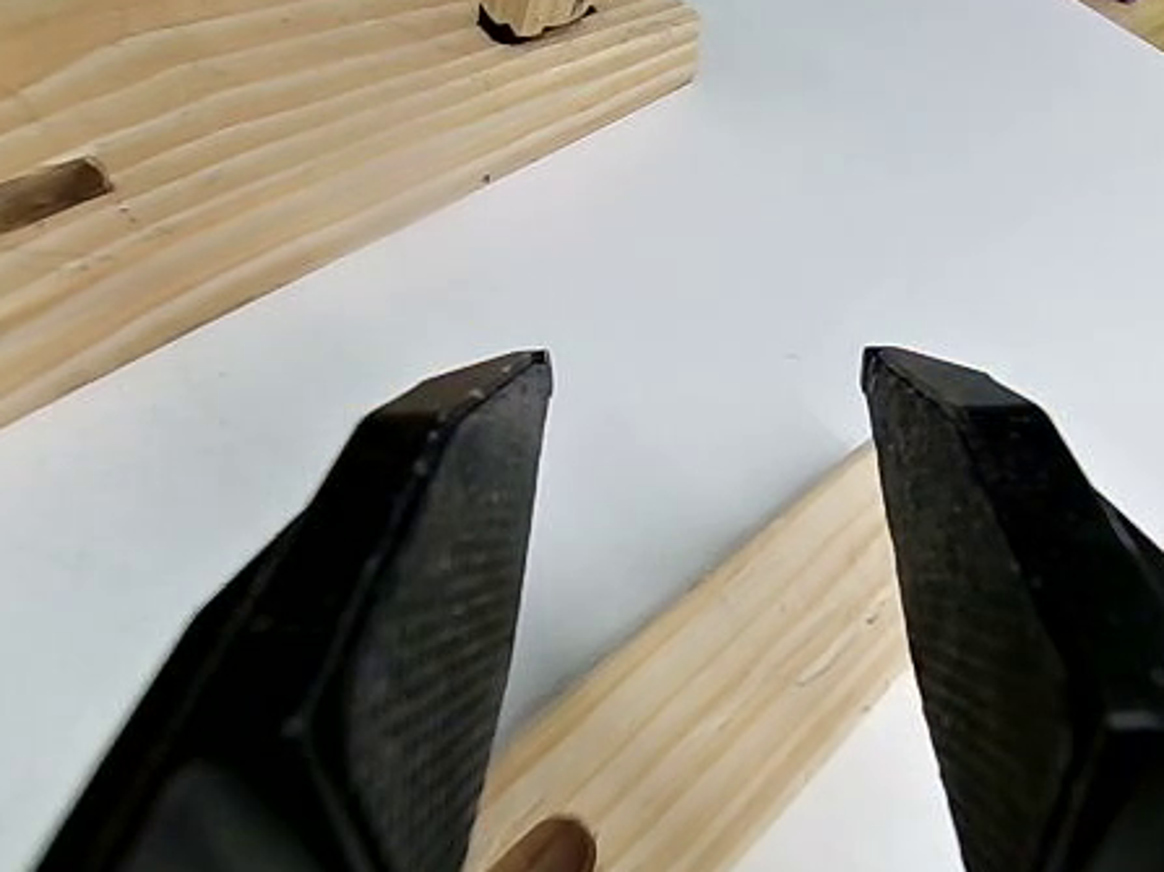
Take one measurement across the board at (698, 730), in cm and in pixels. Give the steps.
True span: about 3.7 cm
Opposite edges: (618, 650), (778, 811)
Apparent span = sqrt((778 - 618)^2 + (811 - 650)^2) = 227 px
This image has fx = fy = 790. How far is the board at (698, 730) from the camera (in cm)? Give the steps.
Depth = focal length * true span / apparent span = 790 * 3.7 / 227 = 12.9 cm
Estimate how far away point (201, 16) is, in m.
0.21
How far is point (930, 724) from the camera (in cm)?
7.8
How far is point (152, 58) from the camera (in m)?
0.19
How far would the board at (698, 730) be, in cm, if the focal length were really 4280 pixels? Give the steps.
Depth = focal length * true span / apparent span = 4280 * 3.7 / 227 = 69.8 cm
